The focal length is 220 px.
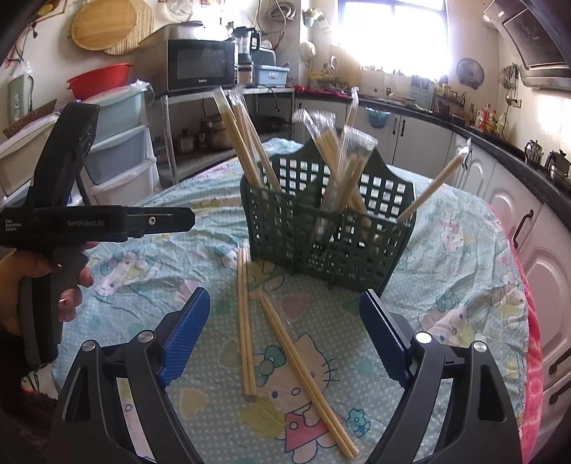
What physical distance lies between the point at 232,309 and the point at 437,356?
0.203 meters

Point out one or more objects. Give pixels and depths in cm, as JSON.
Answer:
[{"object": "tablecloth", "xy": [449, 322], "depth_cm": 19.4}, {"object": "green utensil basket", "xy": [323, 228], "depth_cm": 21.4}]

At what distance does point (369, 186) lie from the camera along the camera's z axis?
0.236 m

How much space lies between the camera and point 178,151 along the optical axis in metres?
1.114

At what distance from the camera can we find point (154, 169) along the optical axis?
835mm

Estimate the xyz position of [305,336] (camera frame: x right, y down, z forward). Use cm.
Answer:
(2.0, 10.2, 19.9)

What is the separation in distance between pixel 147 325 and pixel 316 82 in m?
2.247

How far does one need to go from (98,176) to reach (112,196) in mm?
106

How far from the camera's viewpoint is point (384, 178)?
0.223 meters

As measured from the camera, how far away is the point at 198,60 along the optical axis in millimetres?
712

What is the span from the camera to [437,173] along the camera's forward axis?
133.1 cm

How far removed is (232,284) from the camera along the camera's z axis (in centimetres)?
25.0

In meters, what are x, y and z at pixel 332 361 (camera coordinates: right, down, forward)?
(0.044, 0.119, 0.176)

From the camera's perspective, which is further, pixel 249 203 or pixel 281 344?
pixel 249 203

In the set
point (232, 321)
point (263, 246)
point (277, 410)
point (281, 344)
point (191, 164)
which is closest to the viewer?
point (277, 410)

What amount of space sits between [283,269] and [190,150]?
1131mm

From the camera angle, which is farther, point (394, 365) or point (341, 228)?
point (341, 228)

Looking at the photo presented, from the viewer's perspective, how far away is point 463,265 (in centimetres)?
26.4
